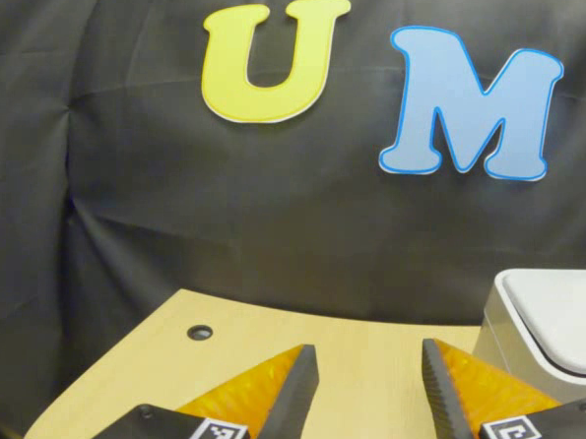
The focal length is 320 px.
point (305, 86) or point (167, 399) nearer to camera
Reply in plain English.
Answer: That would be point (167, 399).
How much distance lies between point (264, 65) and point (305, 86), point to point? Reply in plain English.
Answer: The distance is about 11.6 centimeters.
Would you say point (105, 238) or point (162, 39) is farther from the camera? Reply in plain English.
Answer: Point (105, 238).
does point (292, 73) exceed 30 centimeters in distance from the camera
Answer: Yes.
